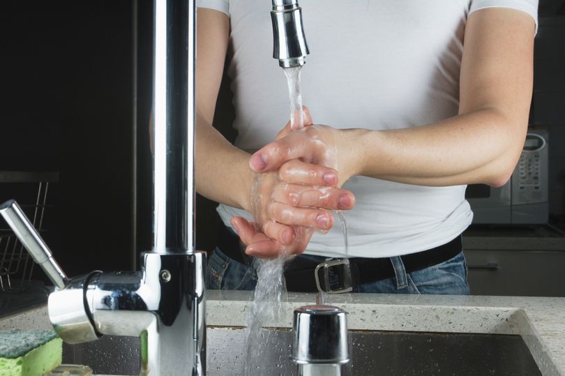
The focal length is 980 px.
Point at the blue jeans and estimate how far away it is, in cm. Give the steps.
Pixel: (400, 283)
Endpoints: (208, 273), (465, 279)
Span in pixels = sqrt((465 - 208)^2 + (279 - 273)^2) = 257 px
Physical span: about 35.6 cm
Depth = focal length * physical span / span in pixels = 980 * 35.6 / 257 = 135.8 cm
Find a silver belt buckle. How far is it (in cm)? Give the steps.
Pixel: (336, 275)
Endpoints: (314, 275), (351, 278)
Span in pixels = sqrt((351 - 314)^2 + (278 - 275)^2) = 37 px
Physical span: about 4.9 cm
Depth = focal length * physical span / span in pixels = 980 * 4.9 / 37 = 129.8 cm
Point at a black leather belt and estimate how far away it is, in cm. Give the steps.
Pixel: (358, 266)
Endpoints: (222, 251), (458, 253)
Span in pixels = sqrt((458 - 222)^2 + (253 - 251)^2) = 236 px
Physical span: about 32.0 cm
Depth = focal length * physical span / span in pixels = 980 * 32.0 / 236 = 132.9 cm
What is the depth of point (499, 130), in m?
1.186
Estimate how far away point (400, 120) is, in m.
1.337
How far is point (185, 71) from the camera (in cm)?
76.9
